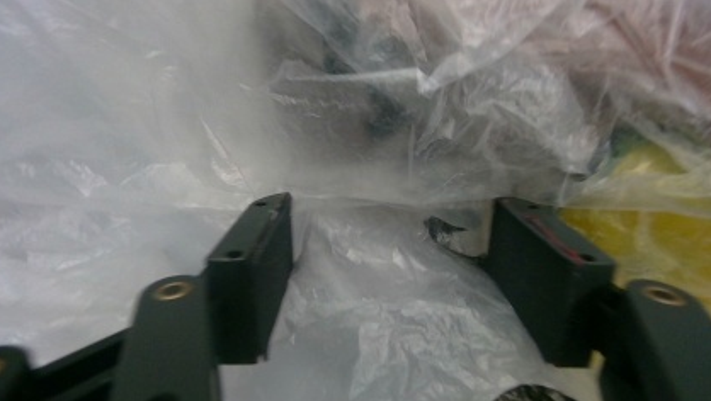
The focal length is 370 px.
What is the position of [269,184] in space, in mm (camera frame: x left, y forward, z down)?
(27, 116, -5)

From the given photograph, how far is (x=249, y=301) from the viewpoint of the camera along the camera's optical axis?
7.0 cm

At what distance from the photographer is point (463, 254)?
0.100 m

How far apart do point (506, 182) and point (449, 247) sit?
0.074 ft

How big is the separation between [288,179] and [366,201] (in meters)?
0.027

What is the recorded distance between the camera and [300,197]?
112 mm

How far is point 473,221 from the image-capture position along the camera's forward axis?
9.9 cm

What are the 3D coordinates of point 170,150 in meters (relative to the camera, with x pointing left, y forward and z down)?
(0.061, 0.122, -0.017)

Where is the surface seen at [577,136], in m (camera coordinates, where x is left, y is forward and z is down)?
(-0.054, 0.089, -0.016)

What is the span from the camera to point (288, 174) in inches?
4.53

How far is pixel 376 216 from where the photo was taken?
106mm

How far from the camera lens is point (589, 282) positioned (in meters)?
0.067

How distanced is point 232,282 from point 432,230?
56 millimetres

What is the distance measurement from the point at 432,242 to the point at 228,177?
6.7 cm

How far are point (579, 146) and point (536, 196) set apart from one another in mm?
15

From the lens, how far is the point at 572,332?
0.225ft

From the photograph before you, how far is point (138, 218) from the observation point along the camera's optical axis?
4.37 inches
